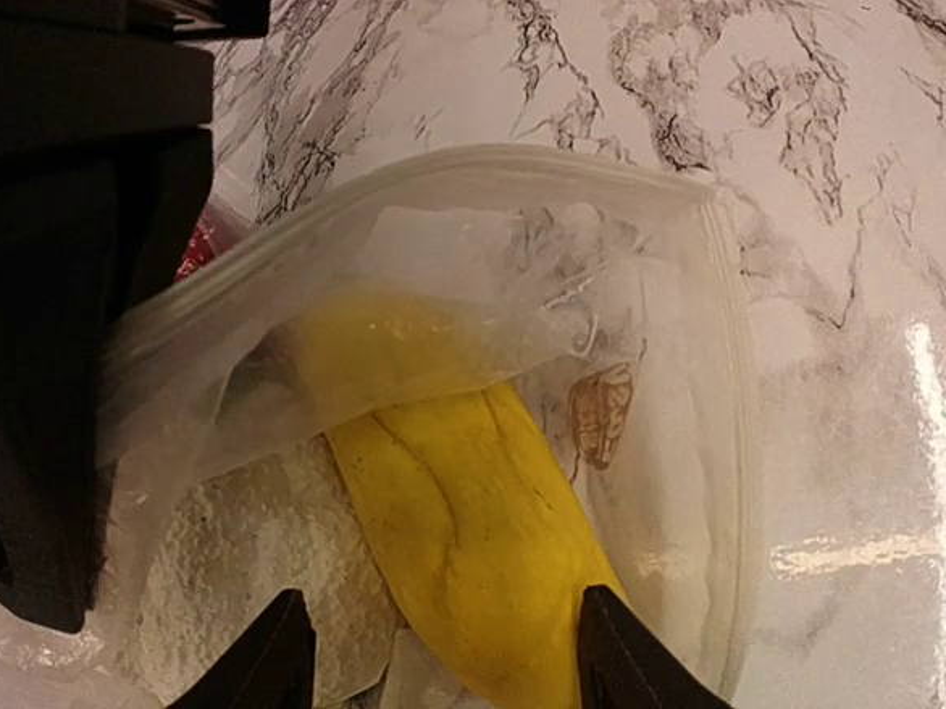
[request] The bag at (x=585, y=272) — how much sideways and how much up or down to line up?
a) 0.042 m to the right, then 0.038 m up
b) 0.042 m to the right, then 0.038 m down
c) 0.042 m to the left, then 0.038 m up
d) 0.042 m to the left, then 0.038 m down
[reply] a
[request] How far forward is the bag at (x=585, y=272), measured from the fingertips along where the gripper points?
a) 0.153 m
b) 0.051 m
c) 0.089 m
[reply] c
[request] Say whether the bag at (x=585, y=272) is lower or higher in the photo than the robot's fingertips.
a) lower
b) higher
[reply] b
